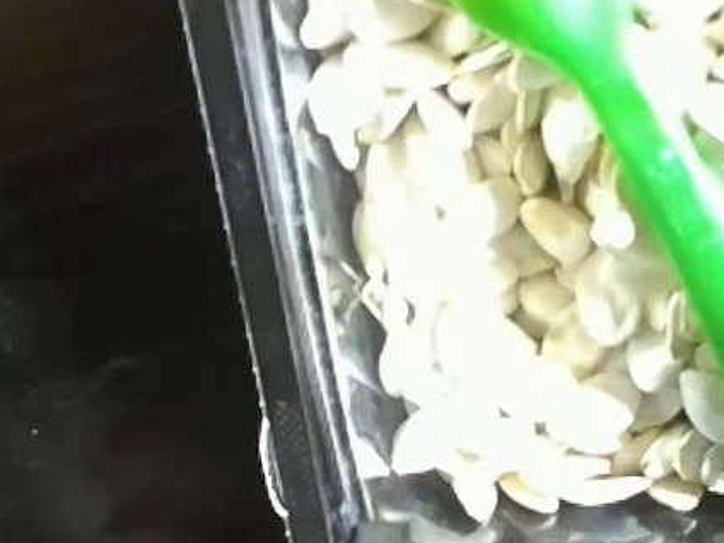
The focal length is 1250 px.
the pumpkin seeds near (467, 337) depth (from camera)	25.0 centimetres
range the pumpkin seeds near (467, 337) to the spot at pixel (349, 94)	5.4 centimetres
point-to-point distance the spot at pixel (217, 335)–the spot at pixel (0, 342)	4.9 centimetres
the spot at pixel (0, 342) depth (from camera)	29.9 centimetres
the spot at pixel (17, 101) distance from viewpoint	28.2 centimetres
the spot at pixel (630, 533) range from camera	26.1 centimetres
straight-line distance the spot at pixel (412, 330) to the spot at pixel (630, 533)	6.6 centimetres
